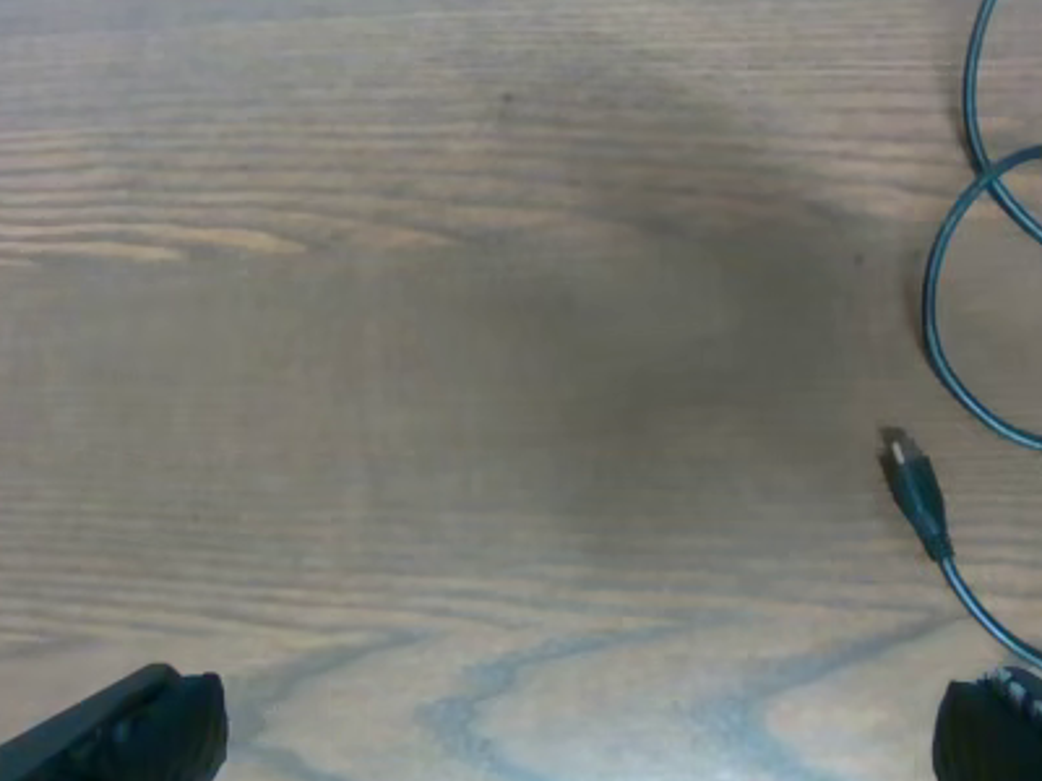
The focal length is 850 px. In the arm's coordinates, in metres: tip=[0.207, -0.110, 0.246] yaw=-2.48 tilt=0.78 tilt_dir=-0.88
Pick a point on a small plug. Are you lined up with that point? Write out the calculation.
Small plug: at (907, 469)
Spot straight below the gripper: (603, 707)
Gap right in the picture ~ 0.127 m
Gap up in the picture ~ 0.095 m
Picture right, in the arm's axes = (cos(yaw), sin(yaw)) = (cos(-2.48), sin(-2.48)) = (-0.789, -0.614)
Picture up, in the arm's axes = (-sin(yaw), cos(yaw)) = (0.614, -0.789)
Move = gap right * picture right + gap up * picture up = 0.127 * (-0.789, -0.614) + 0.095 * (0.614, -0.789) = (-0.042, -0.153) m
Target = tip + move = (0.207, -0.110) + (-0.042, -0.153) = (0.165, -0.263) m
Length of the move = sqrt((-0.042)**2 + (-0.153)**2) = 0.159 m
Lined up (within 0.02 m)? 0.159 >= 0.02, so no
